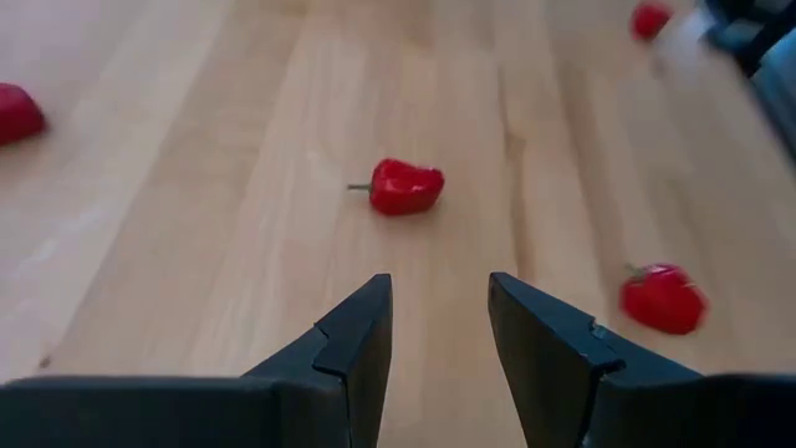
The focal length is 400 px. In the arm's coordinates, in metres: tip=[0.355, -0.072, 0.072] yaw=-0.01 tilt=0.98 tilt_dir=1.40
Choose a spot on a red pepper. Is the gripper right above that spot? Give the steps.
Red pepper: at (404, 187)
Spot straight below the gripper: (385, 371)
Error right in the picture ≈ 0.002 m
Error up in the picture ≈ 0.080 m
Picture right, in the arm's axes = (cos(yaw), sin(yaw)) = (cos(-0.01), sin(-0.01)) = (1.000, -0.010)
Picture up, in the arm's axes = (-sin(yaw), cos(yaw)) = (0.010, 1.000)
Move = error right · picture right + error up · picture up = 0.002 · (1.000, -0.010) + 0.080 · (0.010, 1.000) = (0.003, 0.080) m
New position = tip + move = (0.355, -0.072) + (0.003, 0.080) = (0.358, 0.008) m
Distance to move = √(0.003² + 0.080²) = 0.080 m
Lined up (within 0.02 m)? 0.080 ≥ 0.02, so no
